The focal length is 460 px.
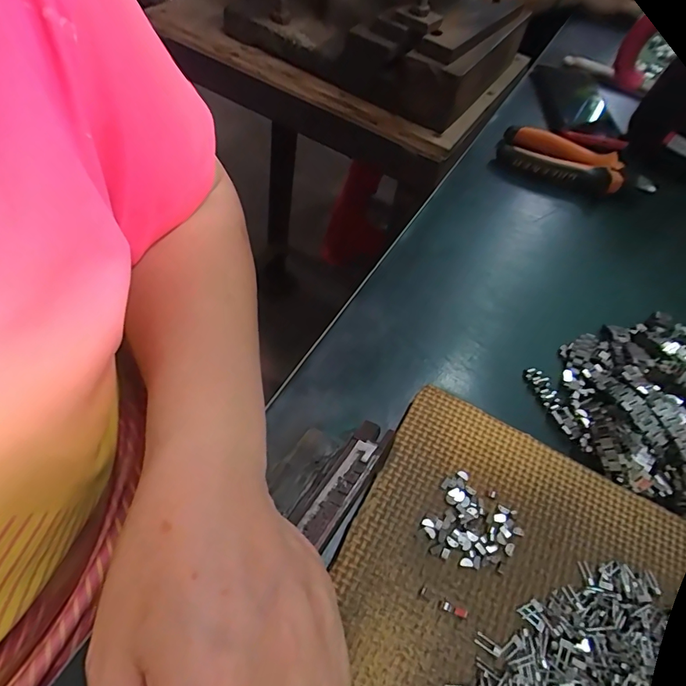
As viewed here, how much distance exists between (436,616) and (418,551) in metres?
0.029

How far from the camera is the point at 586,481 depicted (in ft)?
0.880

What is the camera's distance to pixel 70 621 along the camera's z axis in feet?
0.777

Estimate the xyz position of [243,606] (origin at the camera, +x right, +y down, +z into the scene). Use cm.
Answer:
(-3.3, 8.7, 15.3)

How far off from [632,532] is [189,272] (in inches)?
11.23

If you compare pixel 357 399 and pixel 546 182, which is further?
pixel 546 182

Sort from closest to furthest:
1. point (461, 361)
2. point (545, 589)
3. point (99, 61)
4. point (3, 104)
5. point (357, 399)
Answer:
point (3, 104) < point (99, 61) < point (545, 589) < point (357, 399) < point (461, 361)

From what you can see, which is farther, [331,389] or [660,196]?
[660,196]

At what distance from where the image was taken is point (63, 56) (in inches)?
6.17

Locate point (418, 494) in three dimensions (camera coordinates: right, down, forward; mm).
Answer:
(41, 82, 248)

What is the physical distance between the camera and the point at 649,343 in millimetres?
316

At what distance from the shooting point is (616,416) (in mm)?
284

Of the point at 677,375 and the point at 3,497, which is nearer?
the point at 3,497

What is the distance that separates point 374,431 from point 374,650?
4.17 inches

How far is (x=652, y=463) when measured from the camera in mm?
277

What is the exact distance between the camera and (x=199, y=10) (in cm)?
54.0

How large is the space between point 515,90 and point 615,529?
0.530 meters

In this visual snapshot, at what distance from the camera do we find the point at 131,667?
146mm

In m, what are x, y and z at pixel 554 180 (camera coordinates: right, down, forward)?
(0.205, -0.158, 0.446)

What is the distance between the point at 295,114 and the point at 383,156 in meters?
0.120

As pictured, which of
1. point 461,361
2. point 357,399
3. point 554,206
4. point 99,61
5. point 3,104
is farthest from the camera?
point 554,206

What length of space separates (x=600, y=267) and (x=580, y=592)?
309mm

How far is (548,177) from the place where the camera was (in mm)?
446
